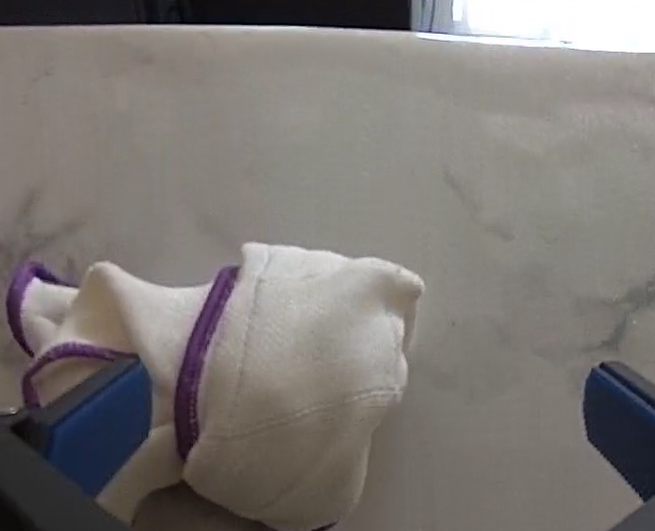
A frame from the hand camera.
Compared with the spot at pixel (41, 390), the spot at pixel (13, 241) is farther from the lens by 10.2 cm.
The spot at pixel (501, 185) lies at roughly 29.7 cm from the camera.
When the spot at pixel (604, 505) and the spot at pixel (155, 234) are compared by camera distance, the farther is the spot at pixel (155, 234).
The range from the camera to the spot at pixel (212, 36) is 38.0 cm.
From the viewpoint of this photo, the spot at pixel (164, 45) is 38.0 cm away.
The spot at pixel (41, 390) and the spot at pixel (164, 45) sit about 24.2 cm from each other.
